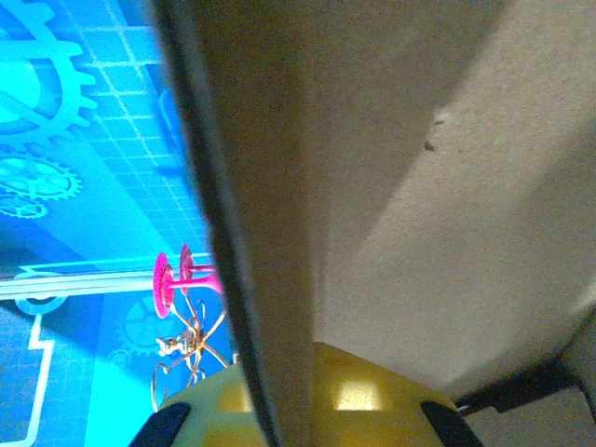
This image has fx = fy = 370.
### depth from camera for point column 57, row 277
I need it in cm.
About 83.0 centimeters.

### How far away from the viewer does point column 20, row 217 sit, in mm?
About 605 millimeters.

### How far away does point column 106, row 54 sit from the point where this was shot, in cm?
About 34.4 centimeters.

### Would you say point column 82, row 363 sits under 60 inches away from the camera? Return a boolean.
True

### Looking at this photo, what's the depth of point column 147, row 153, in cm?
About 48.3 centimeters.

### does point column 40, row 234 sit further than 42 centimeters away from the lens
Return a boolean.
True

